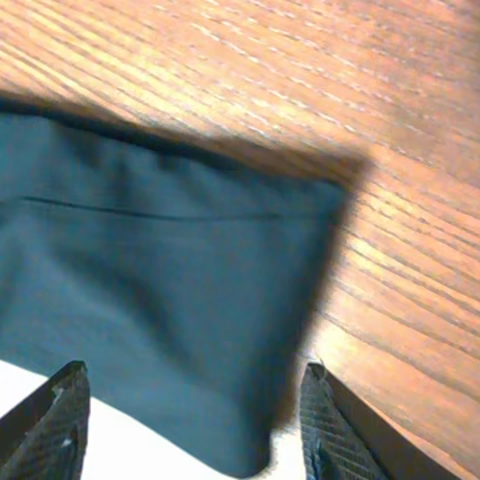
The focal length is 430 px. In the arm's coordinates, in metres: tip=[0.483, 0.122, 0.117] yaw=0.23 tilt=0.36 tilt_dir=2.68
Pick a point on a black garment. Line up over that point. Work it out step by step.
Black garment: pixel (38, 238)
Going straight down, the gripper lands at: (267, 262)
Gap right in the image ≈ -0.125 m
Gap up in the image ≈ 0.006 m
Image right, in the arm's axes = (cos(yaw), sin(yaw)) = (cos(0.23), sin(0.23)) = (0.974, 0.228)
Image up, in the arm's axes = (-sin(yaw), cos(yaw)) = (-0.228, 0.974)
Move = gap right * image right + gap up * image up = -0.125 * (0.974, 0.228) + 0.006 * (-0.228, 0.974) = (-0.123, -0.023) m
Goal = tip + move = (0.483, 0.122) + (-0.123, -0.023) = (0.360, 0.099) m
Distance to move = sqrt((-0.123)^2 + (-0.023)^2) = 0.125 m
Lined up before the move (within 0.02 m)? 0.125 >= 0.02, so no
